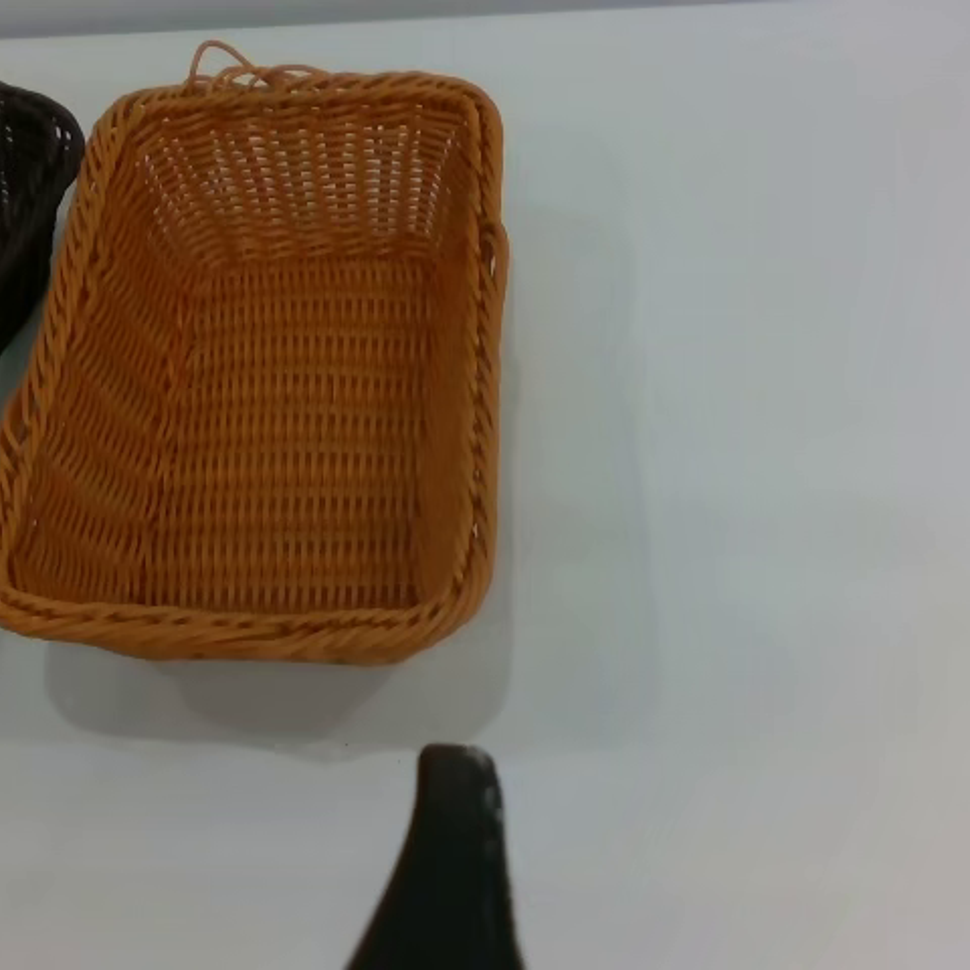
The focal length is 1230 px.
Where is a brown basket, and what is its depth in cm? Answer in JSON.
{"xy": [261, 382], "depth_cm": 60.5}
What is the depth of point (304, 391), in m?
0.599
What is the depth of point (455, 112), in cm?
57.4
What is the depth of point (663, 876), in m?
0.461
